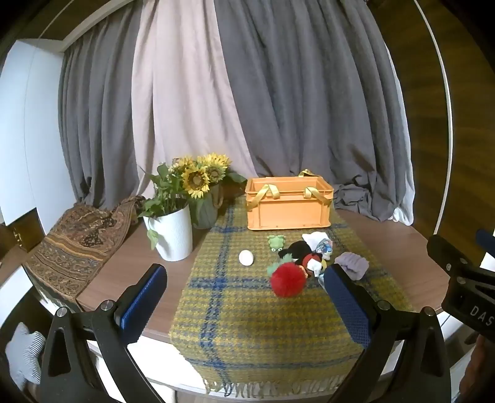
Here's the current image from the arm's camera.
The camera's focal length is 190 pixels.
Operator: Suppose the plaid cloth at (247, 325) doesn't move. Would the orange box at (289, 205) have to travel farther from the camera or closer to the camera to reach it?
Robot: closer
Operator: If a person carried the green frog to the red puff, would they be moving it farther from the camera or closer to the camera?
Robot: closer
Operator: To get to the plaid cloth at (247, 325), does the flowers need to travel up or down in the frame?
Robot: down
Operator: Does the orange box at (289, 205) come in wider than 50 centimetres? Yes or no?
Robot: no
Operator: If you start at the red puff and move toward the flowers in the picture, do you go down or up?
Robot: up
